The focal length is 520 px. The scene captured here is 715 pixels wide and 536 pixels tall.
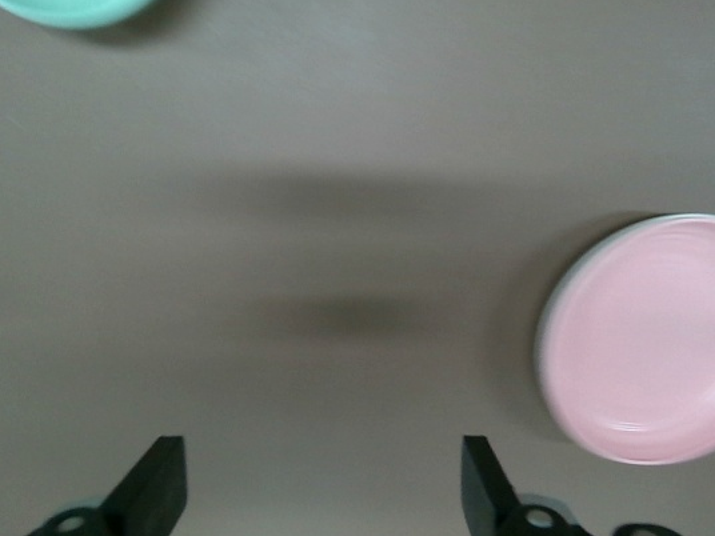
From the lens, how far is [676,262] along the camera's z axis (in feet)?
1.25

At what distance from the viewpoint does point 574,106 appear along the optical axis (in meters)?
0.35

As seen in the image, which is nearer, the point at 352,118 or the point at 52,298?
the point at 352,118

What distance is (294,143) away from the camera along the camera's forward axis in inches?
13.72

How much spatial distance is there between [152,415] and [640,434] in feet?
1.28

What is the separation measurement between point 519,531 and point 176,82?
0.32 metres

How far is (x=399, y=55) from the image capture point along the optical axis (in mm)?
336

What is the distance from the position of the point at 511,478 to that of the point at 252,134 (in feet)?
1.15

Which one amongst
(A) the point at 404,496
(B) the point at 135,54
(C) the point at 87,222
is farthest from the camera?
(A) the point at 404,496

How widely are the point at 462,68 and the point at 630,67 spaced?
0.12 m

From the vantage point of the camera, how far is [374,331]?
0.39m

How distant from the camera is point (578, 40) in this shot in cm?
33.9

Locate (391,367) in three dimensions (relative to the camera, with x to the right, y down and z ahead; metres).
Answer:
(0.026, 0.077, 0.403)

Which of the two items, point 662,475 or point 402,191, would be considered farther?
point 662,475

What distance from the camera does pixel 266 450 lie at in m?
0.42

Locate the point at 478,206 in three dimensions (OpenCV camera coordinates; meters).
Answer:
(0.086, -0.044, 0.369)

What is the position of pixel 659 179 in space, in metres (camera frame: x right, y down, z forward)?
(0.219, -0.064, 0.371)

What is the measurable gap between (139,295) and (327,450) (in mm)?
191

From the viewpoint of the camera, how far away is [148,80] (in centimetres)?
33.1

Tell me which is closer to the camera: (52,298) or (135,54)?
(135,54)

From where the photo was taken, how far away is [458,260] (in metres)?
0.38

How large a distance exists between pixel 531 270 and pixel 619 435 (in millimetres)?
159

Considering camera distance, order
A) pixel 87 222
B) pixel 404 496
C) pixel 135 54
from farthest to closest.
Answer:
pixel 404 496 > pixel 87 222 > pixel 135 54
